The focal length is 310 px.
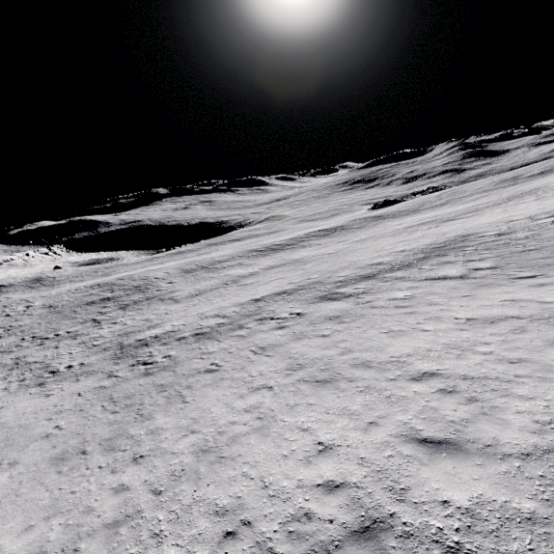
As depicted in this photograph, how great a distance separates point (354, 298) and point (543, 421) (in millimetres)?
11296

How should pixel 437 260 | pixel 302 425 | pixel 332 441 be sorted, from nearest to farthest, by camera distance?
pixel 332 441, pixel 302 425, pixel 437 260

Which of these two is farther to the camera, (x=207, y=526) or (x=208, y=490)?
(x=208, y=490)

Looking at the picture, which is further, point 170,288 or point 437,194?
point 437,194

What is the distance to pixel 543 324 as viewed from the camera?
10.2m

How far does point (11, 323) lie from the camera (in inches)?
1437

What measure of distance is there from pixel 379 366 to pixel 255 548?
21.2 ft

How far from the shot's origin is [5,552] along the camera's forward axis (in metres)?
7.43

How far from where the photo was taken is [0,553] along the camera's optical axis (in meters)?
7.45

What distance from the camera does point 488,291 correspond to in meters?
13.8

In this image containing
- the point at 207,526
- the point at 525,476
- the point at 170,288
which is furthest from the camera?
the point at 170,288

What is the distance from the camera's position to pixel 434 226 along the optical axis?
33.7 meters

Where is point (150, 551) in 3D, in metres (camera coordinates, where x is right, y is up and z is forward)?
(-2.60, -5.65, 6.34)

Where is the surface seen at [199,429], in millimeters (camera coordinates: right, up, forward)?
(-2499, -4914, 9957)

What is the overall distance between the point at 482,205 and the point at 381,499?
4360 centimetres

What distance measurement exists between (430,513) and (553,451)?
2.84m

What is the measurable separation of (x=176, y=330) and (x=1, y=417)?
9982 mm

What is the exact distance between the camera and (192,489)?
7.61 meters

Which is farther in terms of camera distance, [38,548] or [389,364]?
[389,364]

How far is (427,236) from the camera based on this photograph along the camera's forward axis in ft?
95.0

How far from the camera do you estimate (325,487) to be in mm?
6583

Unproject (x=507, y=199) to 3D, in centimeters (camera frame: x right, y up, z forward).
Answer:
(2809, 943, 3750)

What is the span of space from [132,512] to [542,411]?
991 cm
